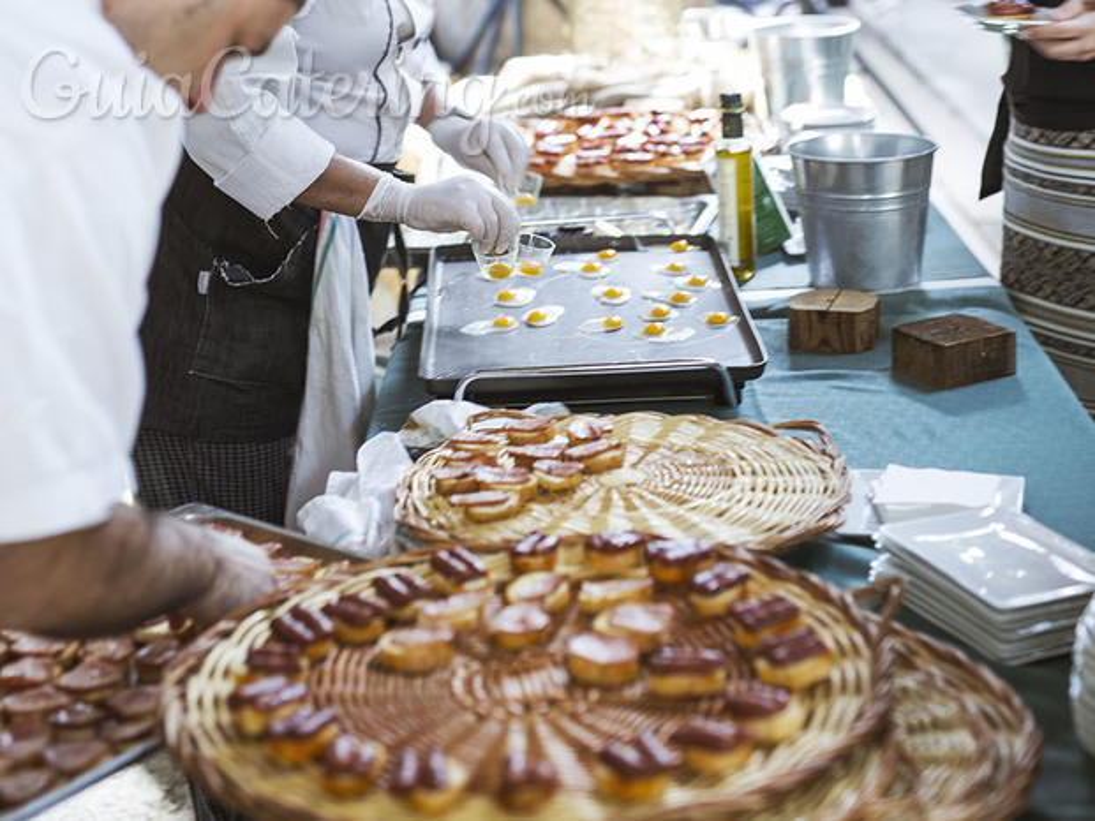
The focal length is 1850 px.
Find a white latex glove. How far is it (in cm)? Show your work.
Position in the image: (446, 208)
Edges: (371, 196), (519, 221)
Span in the image = √((519 - 371)² + (221 - 196)²) = 150 px
Actual span ≈ 19.2 cm
Distance from the camera = focal length × actual span / span in the image = 1850 × 19.2 / 150 = 236.8 cm
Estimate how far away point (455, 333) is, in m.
2.386
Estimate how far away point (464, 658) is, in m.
1.605
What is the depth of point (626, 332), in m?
2.349
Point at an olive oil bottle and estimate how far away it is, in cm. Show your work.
Position in the image: (736, 191)
Edges: (730, 94), (741, 281)
Span in the image = √((741 - 730)² + (281 - 94)²) = 187 px
Actual span ≈ 26.4 cm
Distance from the camera = focal length × actual span / span in the image = 1850 × 26.4 / 187 = 261.2 cm
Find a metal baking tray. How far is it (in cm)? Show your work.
Position in the image: (588, 351)
Edges: (425, 330), (753, 326)
Span in the image = √((753 - 425)² + (330 - 326)²) = 328 px
Actual span ≈ 40.6 cm
Distance from the camera = focal length × actual span / span in the image = 1850 × 40.6 / 328 = 229.0 cm
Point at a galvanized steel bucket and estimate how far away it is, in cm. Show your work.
Position in the image: (863, 208)
Edges: (859, 133), (868, 289)
Span in the image = √((868 - 859)² + (289 - 133)²) = 156 px
Actual span ≈ 20.8 cm
Distance from the camera = focal length × actual span / span in the image = 1850 × 20.8 / 156 = 246.7 cm
